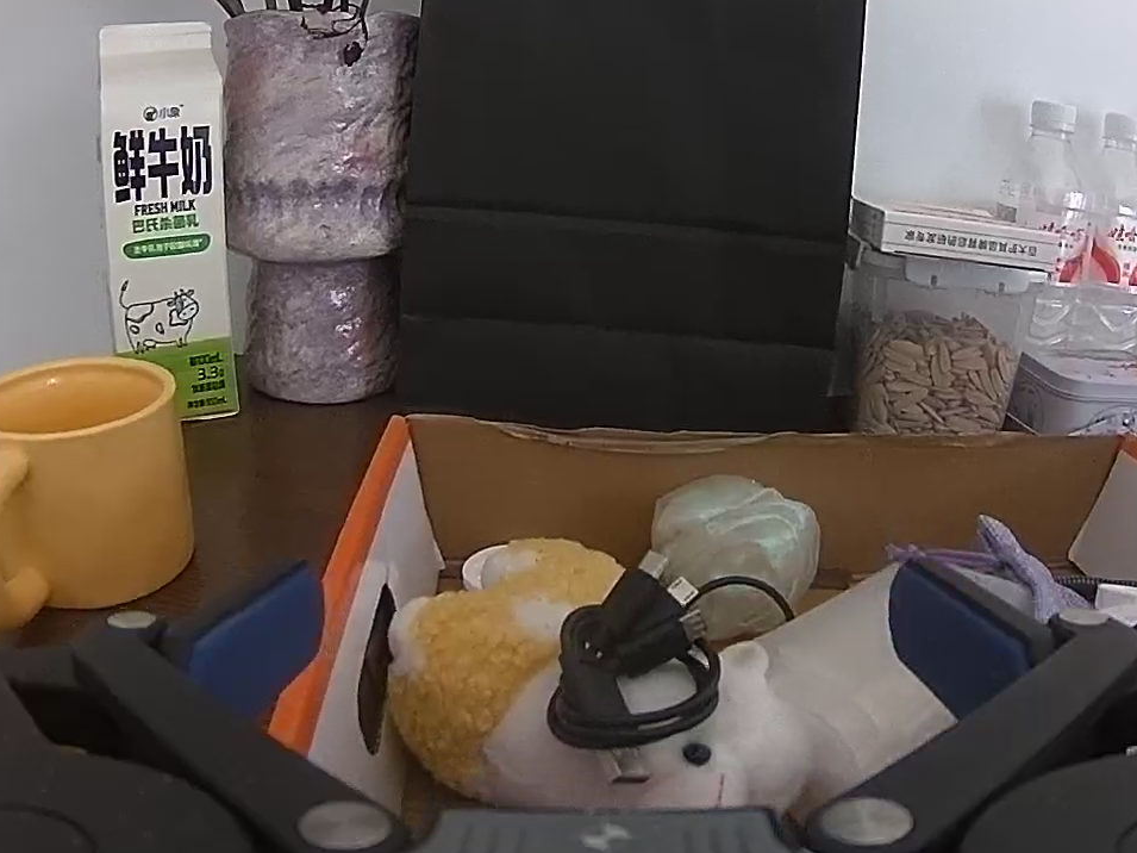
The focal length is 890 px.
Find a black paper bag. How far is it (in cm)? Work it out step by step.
Location: (638, 145)
Opposite edges: (415, 83), (855, 123)
Size in pixels = √((855 − 415)² + (123 − 83)²) = 442 px
True size ≈ 24.7 cm
Distance = focal length × true size ÷ size in pixels = 890 × 24.7 ÷ 442 = 49.7 cm
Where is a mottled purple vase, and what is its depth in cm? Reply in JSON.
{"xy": [323, 194], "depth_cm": 48.6}
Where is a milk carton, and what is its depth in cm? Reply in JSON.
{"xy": [168, 217], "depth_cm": 44.9}
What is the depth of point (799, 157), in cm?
47.5
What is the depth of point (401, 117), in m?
0.505
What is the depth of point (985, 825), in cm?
5.7
